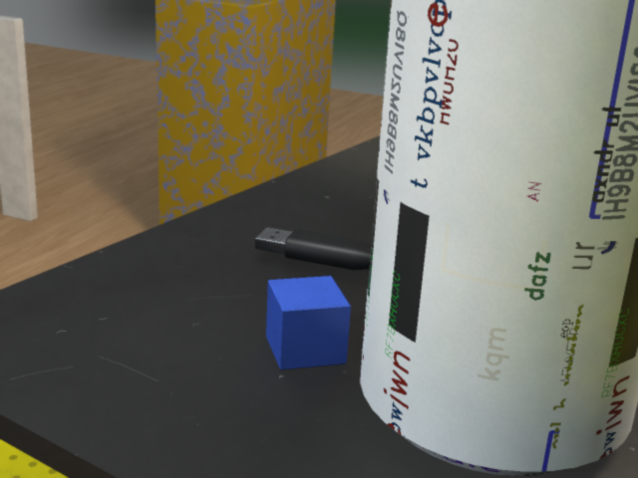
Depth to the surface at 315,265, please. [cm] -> The camera is 32.3 centimetres from the surface at 315,265.
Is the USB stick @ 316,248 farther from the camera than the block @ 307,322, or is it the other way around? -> The more distant is the USB stick.
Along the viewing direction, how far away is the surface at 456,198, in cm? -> Looks like 18.8 centimetres.
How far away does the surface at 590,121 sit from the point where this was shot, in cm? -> Roughly 17.4 centimetres.
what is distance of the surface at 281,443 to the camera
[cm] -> 22.1 centimetres or so.
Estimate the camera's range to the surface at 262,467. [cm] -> 21.2 centimetres or so.
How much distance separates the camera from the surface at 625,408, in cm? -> Somewhere near 21.2 centimetres.
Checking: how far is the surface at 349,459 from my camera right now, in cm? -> Roughly 21.7 centimetres.
